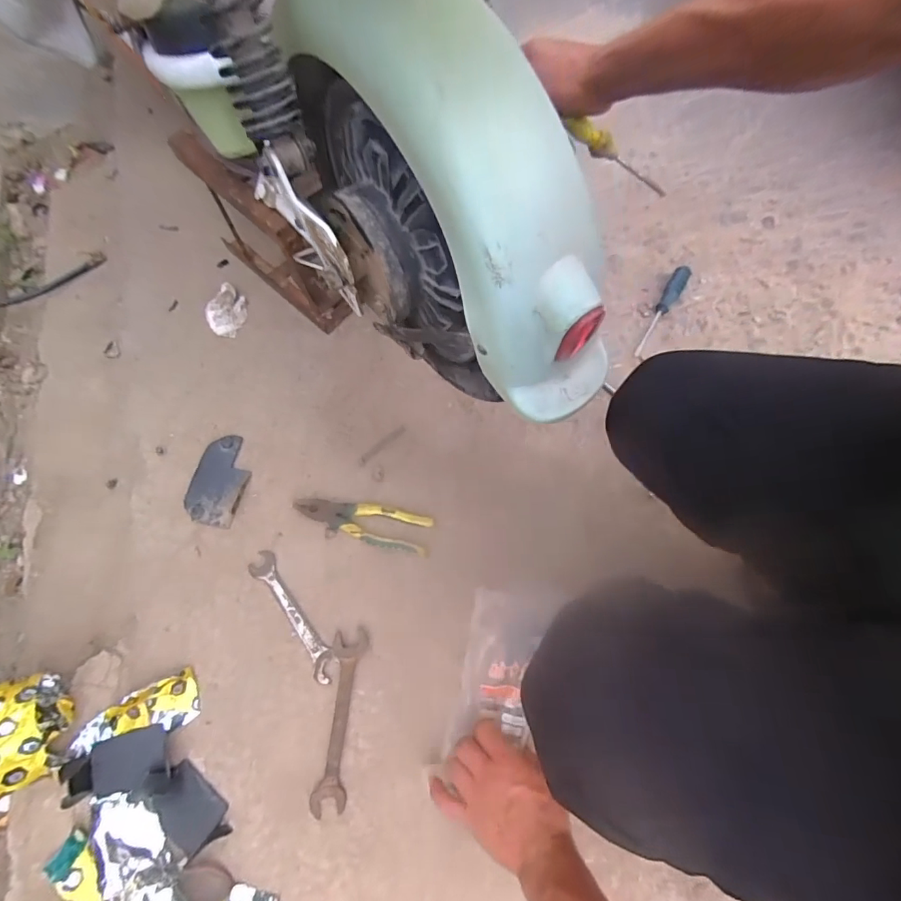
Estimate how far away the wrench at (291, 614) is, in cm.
63.3
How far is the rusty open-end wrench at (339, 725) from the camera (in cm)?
58.1
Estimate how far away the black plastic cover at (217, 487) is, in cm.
70.6
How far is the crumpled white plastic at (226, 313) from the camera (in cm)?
81.9
